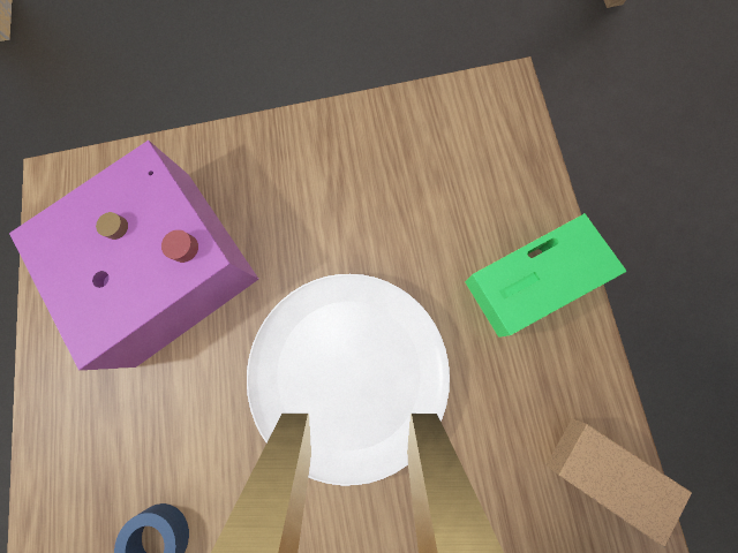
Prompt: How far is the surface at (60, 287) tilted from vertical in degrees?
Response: 90°.

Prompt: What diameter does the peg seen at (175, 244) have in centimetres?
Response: 2.3 cm.

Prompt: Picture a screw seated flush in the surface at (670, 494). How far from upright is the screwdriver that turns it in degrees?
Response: 0°.

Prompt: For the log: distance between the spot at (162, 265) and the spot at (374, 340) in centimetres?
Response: 18.4 cm.

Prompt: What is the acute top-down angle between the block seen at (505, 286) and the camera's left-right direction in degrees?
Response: 28°.

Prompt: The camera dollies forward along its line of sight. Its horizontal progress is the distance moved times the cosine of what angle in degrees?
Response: 77°.

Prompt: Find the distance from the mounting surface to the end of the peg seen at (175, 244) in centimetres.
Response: 1.1 cm.

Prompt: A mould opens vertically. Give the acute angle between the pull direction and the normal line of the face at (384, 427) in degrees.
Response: 0°.

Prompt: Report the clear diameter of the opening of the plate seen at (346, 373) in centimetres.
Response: 17.0 cm.

